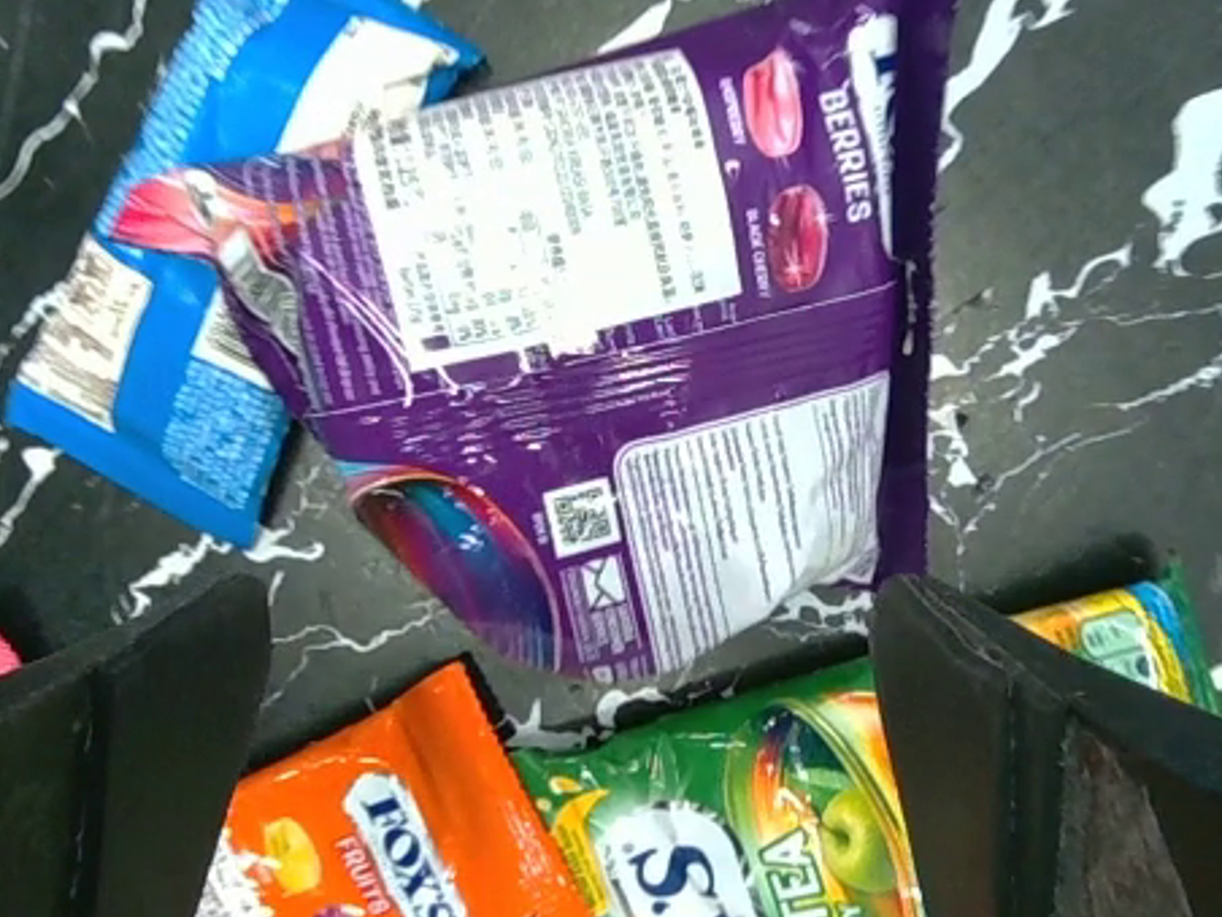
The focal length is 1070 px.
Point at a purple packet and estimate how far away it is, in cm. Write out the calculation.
Location: (593, 315)
Edges: (538, 81), (715, 646)
Size in the image = sqrt((715 - 538)**2 + (646 - 81)**2) = 592 px
Physical size ~ 10.5 cm
Distance = focal length * physical size / size in the image = 1070 * 10.5 / 592 = 19.0 cm
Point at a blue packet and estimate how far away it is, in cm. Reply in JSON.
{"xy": [136, 382], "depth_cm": 23.1}
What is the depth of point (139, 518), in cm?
25.5
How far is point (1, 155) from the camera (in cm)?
24.1
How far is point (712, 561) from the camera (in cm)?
19.3
